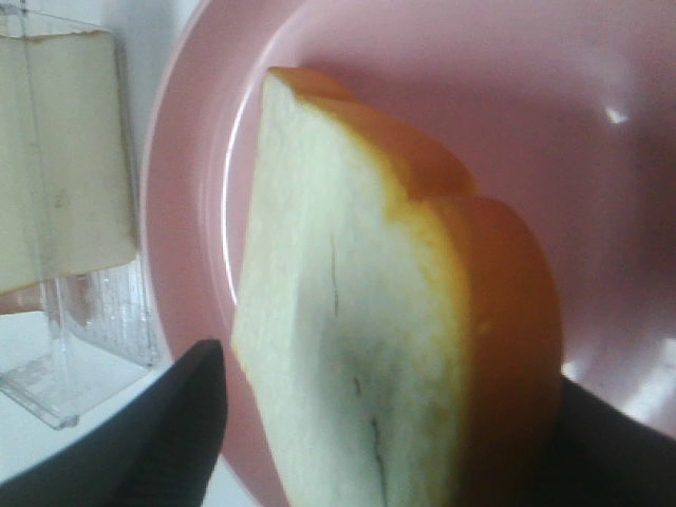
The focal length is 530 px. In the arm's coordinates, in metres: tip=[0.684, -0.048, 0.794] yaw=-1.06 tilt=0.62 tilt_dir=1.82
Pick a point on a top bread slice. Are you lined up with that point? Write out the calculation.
Top bread slice: pixel (362, 407)
Going straight down, the gripper lands at: (339, 370)
Error right in the image ≈ 0.019 m
Error up in the image ≈ 0.007 m (measured parallel to the ground, though from here the point appears below the landing spot)
Image right, in the arm's axes = (cos(yaw), sin(yaw)) = (cos(-1.06), sin(-1.06)) = (0.489, -0.872)
Image up, in the arm's axes = (-sin(yaw), cos(yaw)) = (0.872, 0.489)
Move = error right · image right + error up · image up = 0.019 · (0.489, -0.872) + 0.007 · (0.872, 0.489) = (0.015, -0.013) m
New position = tip + move = (0.684, -0.048) + (0.015, -0.013) = (0.699, -0.061) m
Length of the move = √(0.015² + (-0.013)²) = 0.01985 m
Lined up (within 0.02 m)? 0.01985 < 0.02, so yes
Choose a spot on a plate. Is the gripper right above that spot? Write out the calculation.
Plate: pixel (550, 95)
Going straight down, the gripper lands at: (339, 370)
Error right in the image ≈ 0.030 m
Error up in the image ≈ 0.062 m
Image right, in the arm's axes = (cos(yaw), sin(yaw)) = (cos(-1.06), sin(-1.06)) = (0.489, -0.872)
Image up, in the arm's axes = (-sin(yaw), cos(yaw)) = (0.872, 0.489)
Move = error right · image right + error up · image up = 0.030 · (0.489, -0.872) + 0.062 · (0.872, 0.489) = (0.069, 0.004) m
New position = tip + move = (0.684, -0.048) + (0.069, 0.004) = (0.753, -0.044) m
Length of the move = √(0.069² + 0.004²) = 0.069 m
Lined up (within 0.02 m)? 0.069 ≥ 0.02, so no
